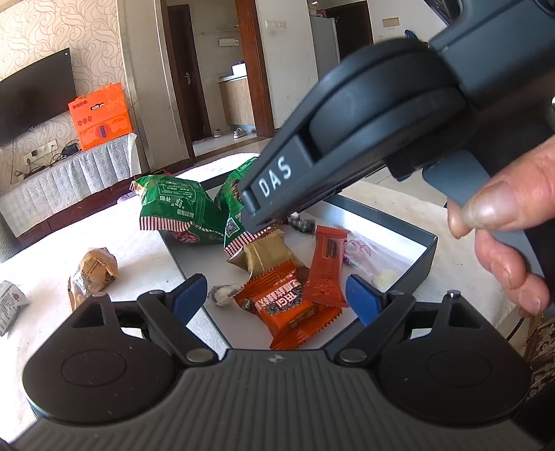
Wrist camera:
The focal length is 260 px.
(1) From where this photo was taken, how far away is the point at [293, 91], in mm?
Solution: About 2758 mm
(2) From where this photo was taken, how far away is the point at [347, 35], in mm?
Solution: About 3556 mm
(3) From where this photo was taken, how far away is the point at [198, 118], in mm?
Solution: About 3357 mm
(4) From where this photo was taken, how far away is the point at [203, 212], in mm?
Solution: About 262 mm
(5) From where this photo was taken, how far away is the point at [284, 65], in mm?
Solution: About 2559 mm
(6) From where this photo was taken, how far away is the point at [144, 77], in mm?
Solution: About 1732 mm
